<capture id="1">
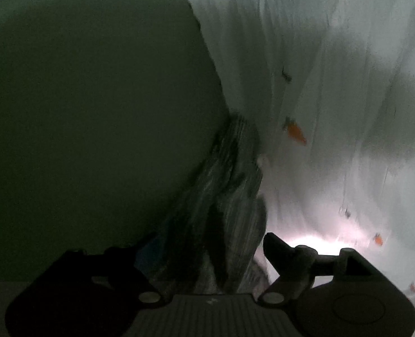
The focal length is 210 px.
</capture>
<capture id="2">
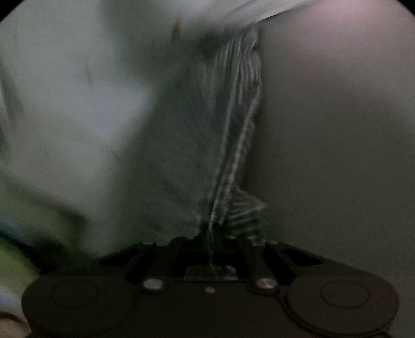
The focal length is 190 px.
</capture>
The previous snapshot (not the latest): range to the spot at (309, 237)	56.8 centimeters
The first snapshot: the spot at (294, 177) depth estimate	48.2 centimeters
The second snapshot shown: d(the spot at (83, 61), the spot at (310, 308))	78.9 centimeters
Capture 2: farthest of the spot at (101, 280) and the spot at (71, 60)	the spot at (71, 60)
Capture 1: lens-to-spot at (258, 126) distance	44.3 centimeters
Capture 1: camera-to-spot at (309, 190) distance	48.0 centimeters
